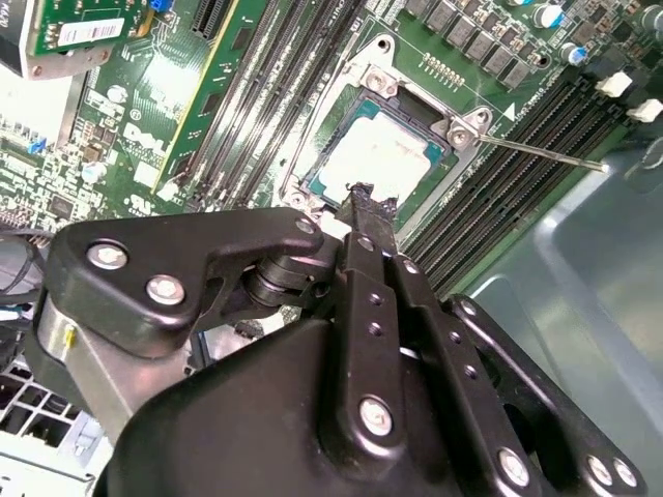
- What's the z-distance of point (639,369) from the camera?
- about 140 millimetres
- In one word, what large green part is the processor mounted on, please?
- Motherboard
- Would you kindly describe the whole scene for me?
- A black robotic gripper reaches over the inside of an opened computer. Beneath it is a green circuit board with a processor in a metal socket frame and rows of long memory slots on either side. Various small electronic components are spread around the board.
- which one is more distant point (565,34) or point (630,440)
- point (565,34)
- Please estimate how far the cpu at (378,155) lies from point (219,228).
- about 116 millimetres
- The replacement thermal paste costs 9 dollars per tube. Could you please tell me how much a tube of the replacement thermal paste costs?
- 9 dollars per tube
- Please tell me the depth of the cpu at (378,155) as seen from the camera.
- about 193 millimetres
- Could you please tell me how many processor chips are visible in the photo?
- There is one processor chip visible.
